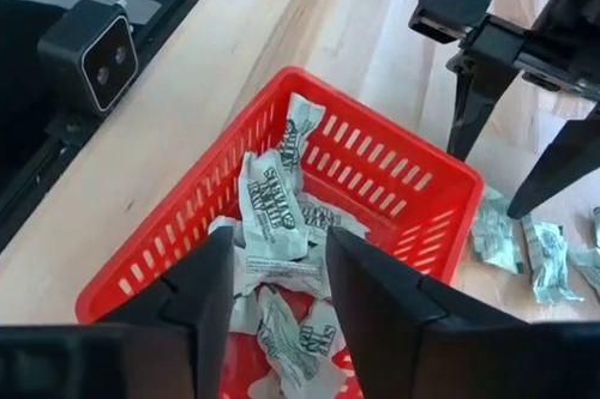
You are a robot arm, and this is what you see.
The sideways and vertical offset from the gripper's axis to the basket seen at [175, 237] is 4 cm to the left and 3 cm down.
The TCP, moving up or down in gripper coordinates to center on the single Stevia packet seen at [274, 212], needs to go 3 cm down.
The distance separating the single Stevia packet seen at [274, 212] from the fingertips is 9 cm.
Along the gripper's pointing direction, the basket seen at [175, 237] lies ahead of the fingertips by 6 cm.
